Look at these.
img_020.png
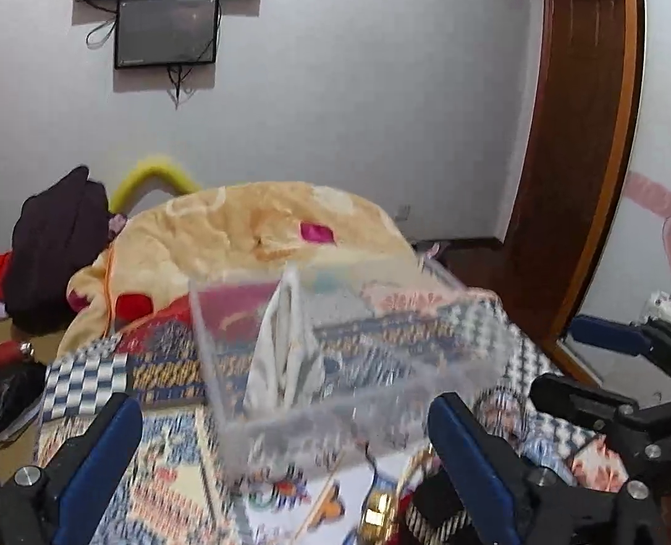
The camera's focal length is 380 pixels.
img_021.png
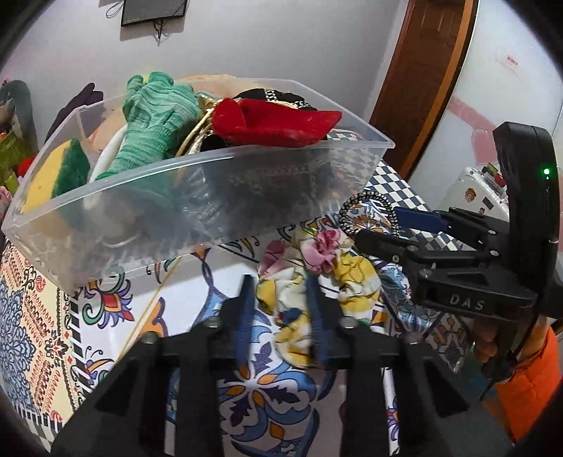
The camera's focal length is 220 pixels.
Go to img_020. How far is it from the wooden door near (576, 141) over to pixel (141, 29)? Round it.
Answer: About 88 inches apart.
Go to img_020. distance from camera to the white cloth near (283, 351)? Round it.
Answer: The camera is 11 inches from the white cloth near (283, 351).
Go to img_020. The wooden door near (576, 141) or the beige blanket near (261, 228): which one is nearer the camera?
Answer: The closer one is the beige blanket.
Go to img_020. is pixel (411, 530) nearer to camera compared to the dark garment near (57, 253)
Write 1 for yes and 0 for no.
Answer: 1
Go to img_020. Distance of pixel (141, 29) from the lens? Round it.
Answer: Estimated at 42 inches.
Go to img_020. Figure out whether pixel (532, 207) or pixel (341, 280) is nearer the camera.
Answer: It's pixel (341, 280).
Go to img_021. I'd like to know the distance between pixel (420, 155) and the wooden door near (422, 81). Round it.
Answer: It comes to 38 inches.
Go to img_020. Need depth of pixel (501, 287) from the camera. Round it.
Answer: About 83 inches.
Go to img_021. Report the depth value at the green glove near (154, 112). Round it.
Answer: The depth is 4 inches.
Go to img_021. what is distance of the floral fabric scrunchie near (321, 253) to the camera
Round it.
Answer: Approximately 5 inches.
